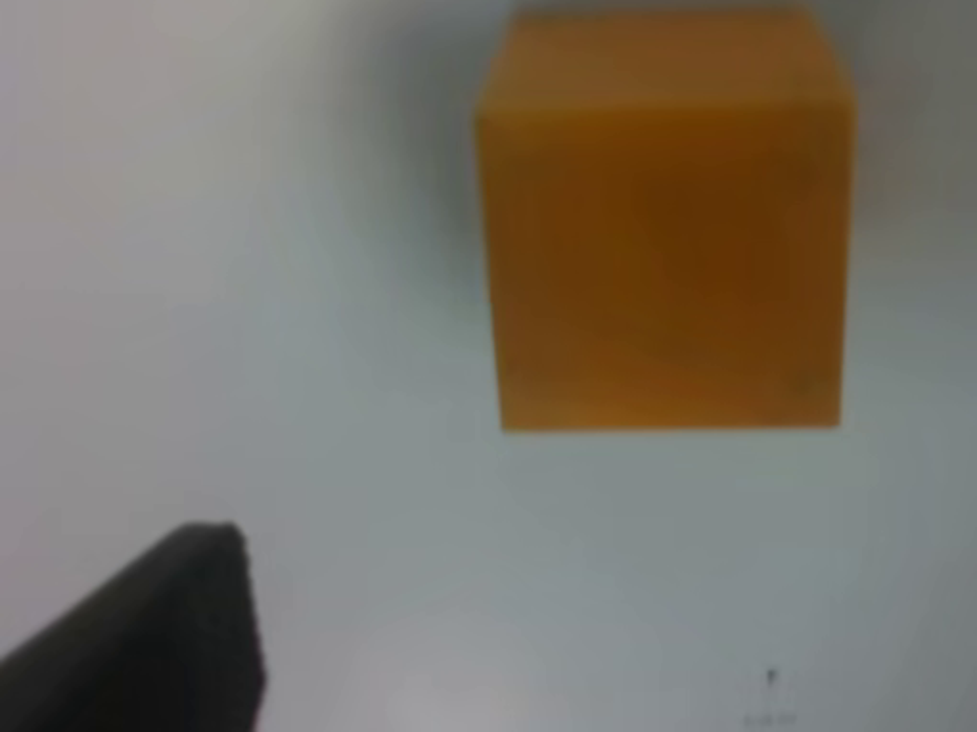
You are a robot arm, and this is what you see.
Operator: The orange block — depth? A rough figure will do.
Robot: 120 mm
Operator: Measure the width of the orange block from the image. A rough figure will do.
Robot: 38 mm
